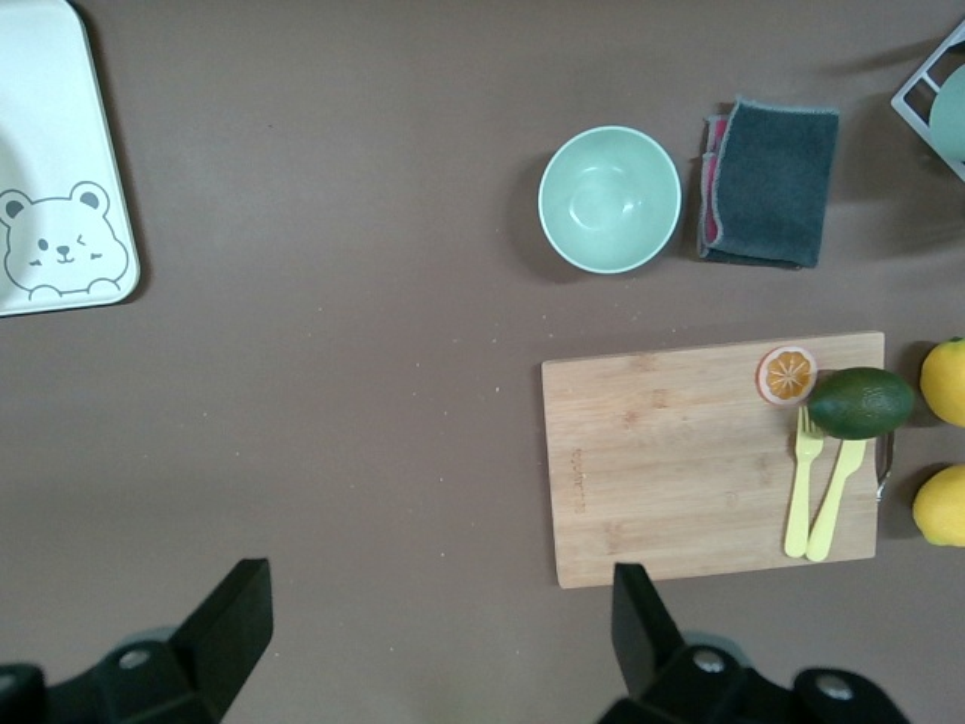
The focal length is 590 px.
A gripper closing on the orange slice seen at <789, 368> needs an opening of about 57 millimeters.
The straight-line distance between the wooden cutting board seen at <671, 459> and the orange slice seen at <789, 368> is 140 millimeters.
The wooden cutting board seen at <671, 459> is at a depth of 572 millimeters.
